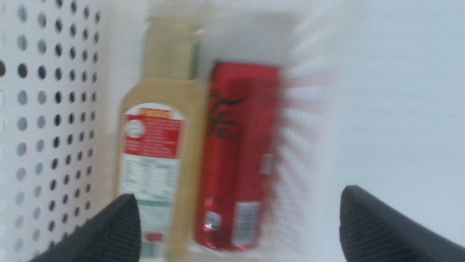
Reading the scene right to left like a line of text, which comes first, the yellow tea bottle at pixel (x=156, y=138) or the slim red can at pixel (x=240, y=153)?
Answer: The slim red can
Which direction, right or left in the image, do you nudge the slim red can at pixel (x=240, y=153) to move it nearer the yellow tea bottle at pixel (x=156, y=138)?
Answer: Left
